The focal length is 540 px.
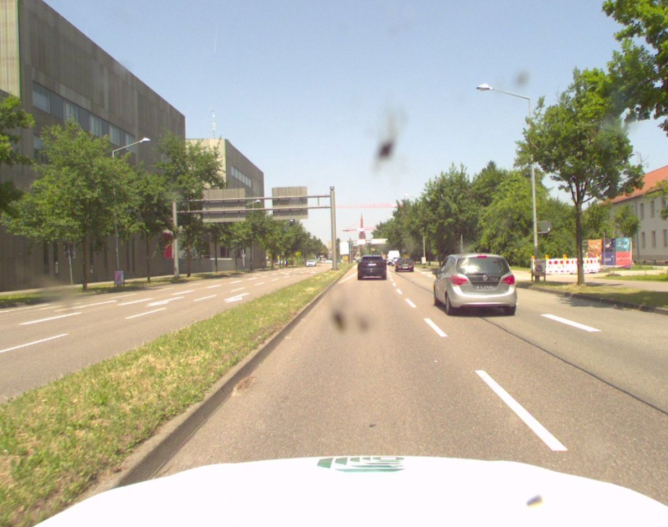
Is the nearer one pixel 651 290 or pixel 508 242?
pixel 651 290

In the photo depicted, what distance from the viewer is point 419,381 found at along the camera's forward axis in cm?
643

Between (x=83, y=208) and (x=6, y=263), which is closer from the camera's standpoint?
(x=83, y=208)

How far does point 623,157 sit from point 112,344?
19.5m

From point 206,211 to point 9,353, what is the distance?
136 feet

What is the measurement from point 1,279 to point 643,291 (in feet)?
122

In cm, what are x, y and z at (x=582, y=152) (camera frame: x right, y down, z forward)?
(968, -424, 2038)

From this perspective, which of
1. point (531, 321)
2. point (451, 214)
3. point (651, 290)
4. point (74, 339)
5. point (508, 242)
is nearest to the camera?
point (74, 339)

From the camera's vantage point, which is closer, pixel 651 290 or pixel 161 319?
pixel 161 319

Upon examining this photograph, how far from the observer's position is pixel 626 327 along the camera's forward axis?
34.8 feet

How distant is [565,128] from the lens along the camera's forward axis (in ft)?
67.5

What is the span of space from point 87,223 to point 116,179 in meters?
3.07

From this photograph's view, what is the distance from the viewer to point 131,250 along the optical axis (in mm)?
56410

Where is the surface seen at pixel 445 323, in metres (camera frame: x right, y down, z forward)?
(2.50, 1.33, 11.86)

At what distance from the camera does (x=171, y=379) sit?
5707 mm

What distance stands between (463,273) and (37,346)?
9.12 m

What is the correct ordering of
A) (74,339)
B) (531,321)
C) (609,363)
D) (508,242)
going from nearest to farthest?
(609,363) < (74,339) < (531,321) < (508,242)

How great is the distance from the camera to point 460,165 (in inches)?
2006

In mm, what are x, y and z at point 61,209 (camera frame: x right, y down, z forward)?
(-15015, -2974, 30257)

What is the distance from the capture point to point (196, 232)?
5630cm

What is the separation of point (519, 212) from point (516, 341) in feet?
187

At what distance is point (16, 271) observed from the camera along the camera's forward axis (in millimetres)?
37843

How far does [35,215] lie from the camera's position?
104ft
